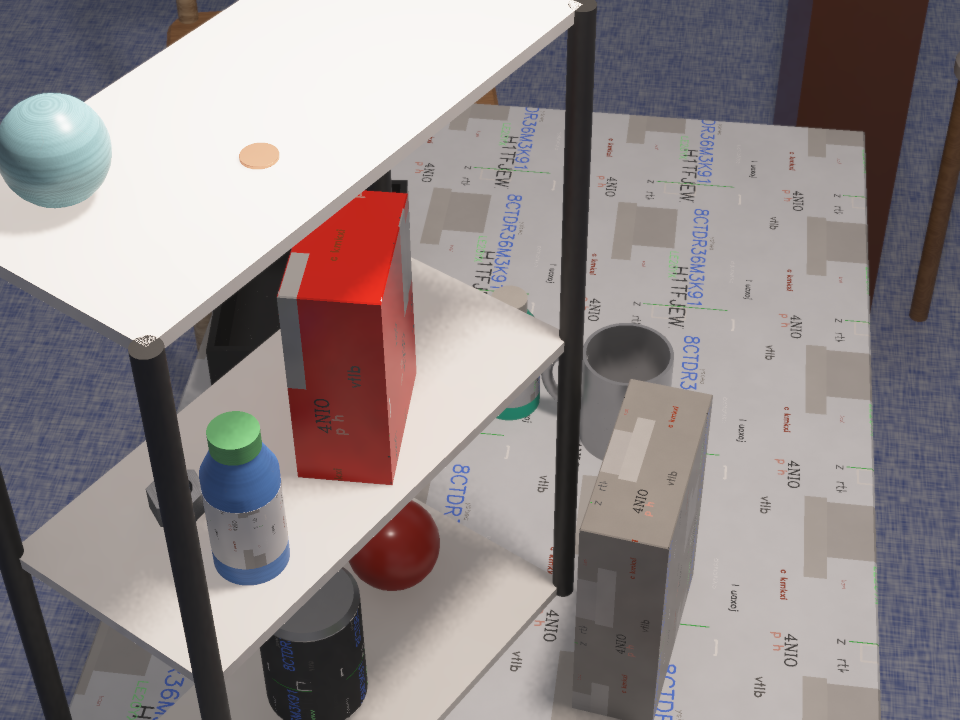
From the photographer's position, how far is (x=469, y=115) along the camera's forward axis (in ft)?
6.083

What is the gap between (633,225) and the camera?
172.3cm

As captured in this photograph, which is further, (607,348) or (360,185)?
(607,348)

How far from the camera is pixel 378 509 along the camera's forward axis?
1106 millimetres

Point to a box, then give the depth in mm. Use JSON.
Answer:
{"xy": [350, 340], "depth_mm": 1037}

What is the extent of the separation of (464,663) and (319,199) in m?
0.534

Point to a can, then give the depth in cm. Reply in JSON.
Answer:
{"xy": [319, 656], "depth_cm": 123.9}

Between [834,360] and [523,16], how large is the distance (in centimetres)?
65.6

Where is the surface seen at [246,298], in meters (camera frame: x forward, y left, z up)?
(1.648, 0.213, 0.056)

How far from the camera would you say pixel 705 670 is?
1.345 metres

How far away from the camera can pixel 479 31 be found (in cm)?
101.9

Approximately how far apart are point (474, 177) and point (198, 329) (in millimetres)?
731

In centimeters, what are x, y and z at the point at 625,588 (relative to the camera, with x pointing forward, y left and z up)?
(121.1, -9.8, -15.4)

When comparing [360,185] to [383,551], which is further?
[383,551]

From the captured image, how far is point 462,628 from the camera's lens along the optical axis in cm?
136.5

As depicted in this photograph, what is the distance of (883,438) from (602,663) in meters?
1.372

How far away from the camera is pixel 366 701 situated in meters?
1.317

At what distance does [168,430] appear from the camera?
86.1 cm

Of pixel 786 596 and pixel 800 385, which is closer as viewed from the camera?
pixel 786 596
